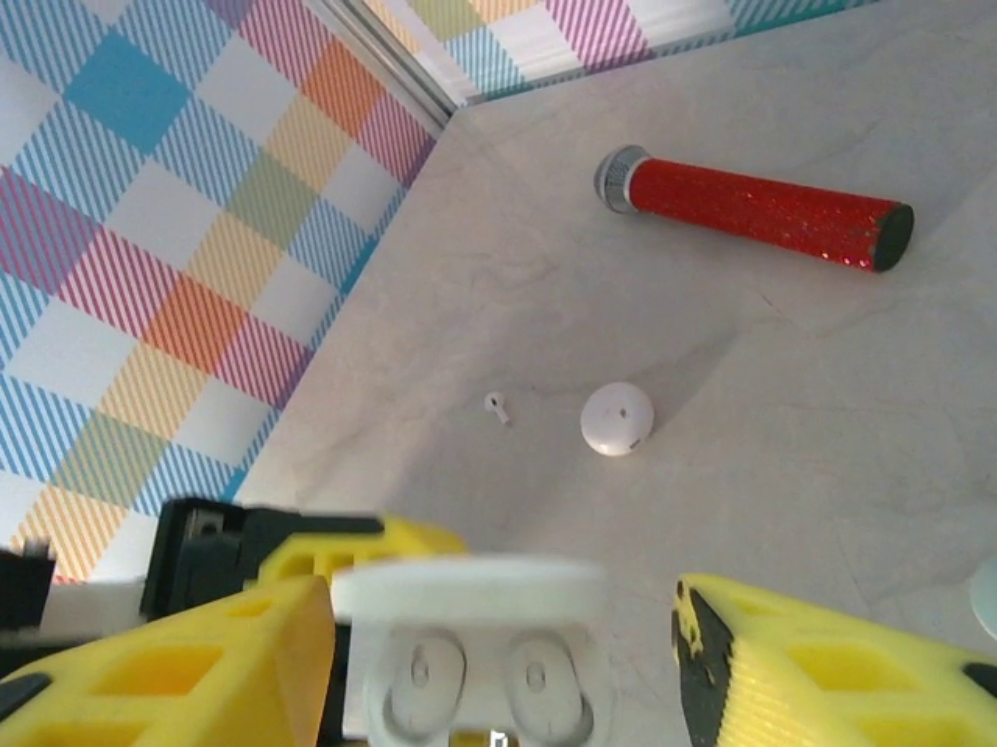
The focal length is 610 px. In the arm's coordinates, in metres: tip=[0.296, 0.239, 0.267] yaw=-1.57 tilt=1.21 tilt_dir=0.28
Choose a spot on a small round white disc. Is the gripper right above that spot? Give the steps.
Small round white disc: pixel (617, 413)
Going straight down, the gripper lands at: (570, 635)
Offset right in the image ≈ -0.073 m (as if seen from straight overhead; perspective puts the point's pixel right of the landing spot)
Offset up in the image ≈ 0.191 m
Image right, in the arm's axes = (cos(yaw), sin(yaw)) = (cos(-1.57), sin(-1.57)) = (0.001, -1.000)
Image up, in the arm's axes = (-sin(yaw), cos(yaw)) = (1.000, 0.001)
Move = offset right * image right + offset up * image up = -0.073 * (0.001, -1.000) + 0.191 * (1.000, 0.001) = (0.191, 0.073) m
Target = tip + move = (0.296, 0.239) + (0.191, 0.073) = (0.487, 0.312) m
Length of the move = sqrt(0.191^2 + 0.073^2) = 0.204 m
Lined up (within 0.02 m)? 0.204 >= 0.02, so no
